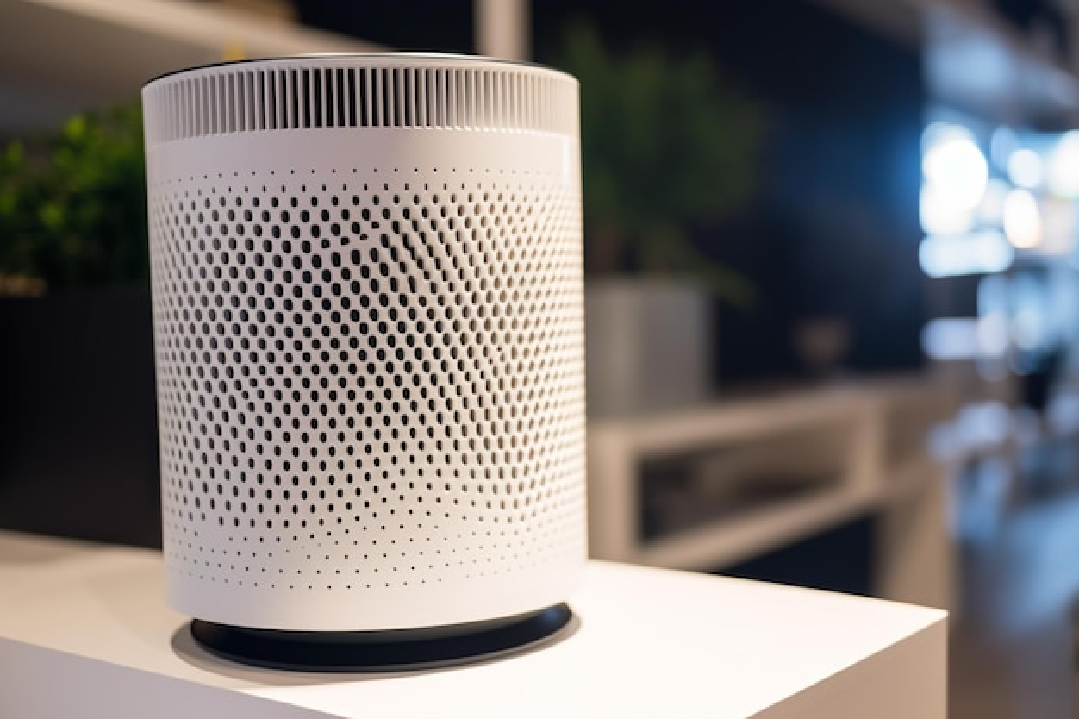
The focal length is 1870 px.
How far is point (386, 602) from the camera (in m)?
1.302
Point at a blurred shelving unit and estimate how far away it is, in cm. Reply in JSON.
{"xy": [778, 481], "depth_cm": 282.5}
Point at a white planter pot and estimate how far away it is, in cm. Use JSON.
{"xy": [647, 345], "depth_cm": 245.1}
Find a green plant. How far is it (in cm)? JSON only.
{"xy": [661, 157], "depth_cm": 263.9}
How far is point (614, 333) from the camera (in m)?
2.408
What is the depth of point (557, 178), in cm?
133.6
